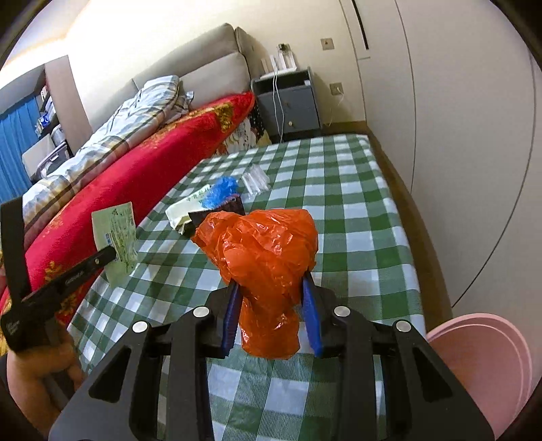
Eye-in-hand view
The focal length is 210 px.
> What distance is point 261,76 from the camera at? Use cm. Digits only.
112
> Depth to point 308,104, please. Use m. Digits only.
0.99
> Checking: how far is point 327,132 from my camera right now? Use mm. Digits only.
1371
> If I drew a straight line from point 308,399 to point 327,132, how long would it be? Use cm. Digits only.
153
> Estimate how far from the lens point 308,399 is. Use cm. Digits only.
12
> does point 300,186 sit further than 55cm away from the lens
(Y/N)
N.
